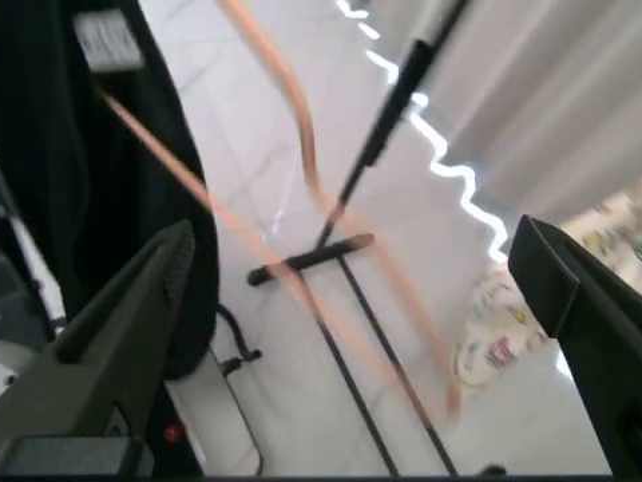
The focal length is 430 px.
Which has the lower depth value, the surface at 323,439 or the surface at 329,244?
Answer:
surface at 323,439
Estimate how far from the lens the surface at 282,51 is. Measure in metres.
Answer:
1.65
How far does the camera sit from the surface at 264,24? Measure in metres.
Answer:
1.70
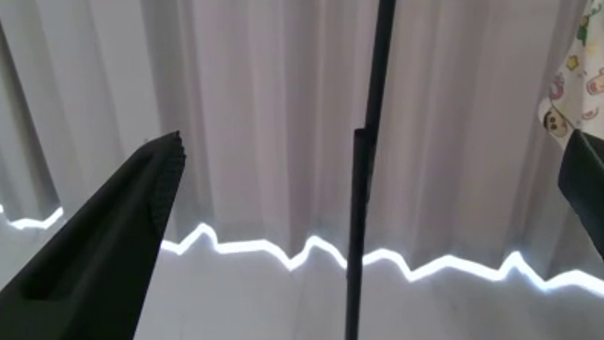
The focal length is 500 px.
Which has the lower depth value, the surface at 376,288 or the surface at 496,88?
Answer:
surface at 496,88
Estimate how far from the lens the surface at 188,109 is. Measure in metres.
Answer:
1.36
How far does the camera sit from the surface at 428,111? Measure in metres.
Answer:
1.26
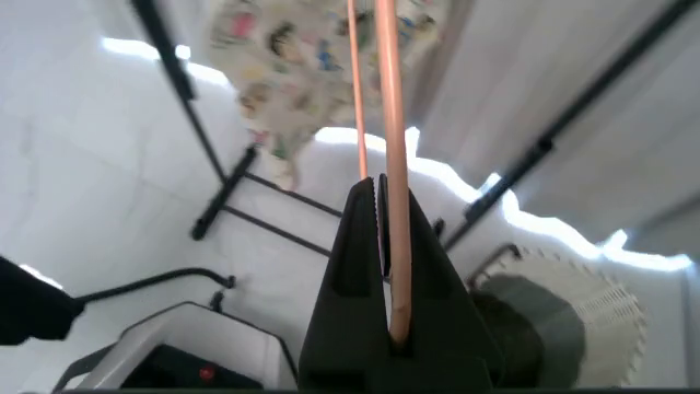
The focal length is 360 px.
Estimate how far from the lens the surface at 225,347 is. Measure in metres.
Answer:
0.81
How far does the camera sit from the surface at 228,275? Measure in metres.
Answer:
1.12
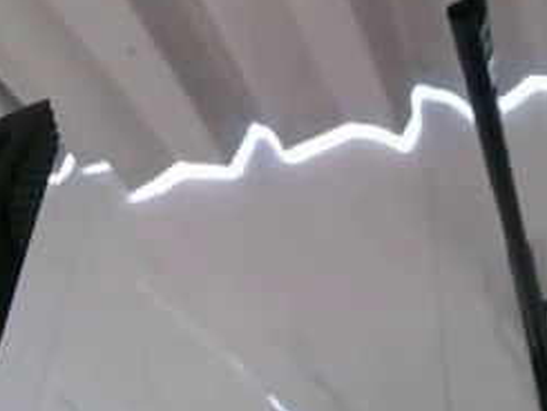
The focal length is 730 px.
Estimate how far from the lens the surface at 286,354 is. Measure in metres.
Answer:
1.33
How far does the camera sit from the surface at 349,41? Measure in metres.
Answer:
1.35
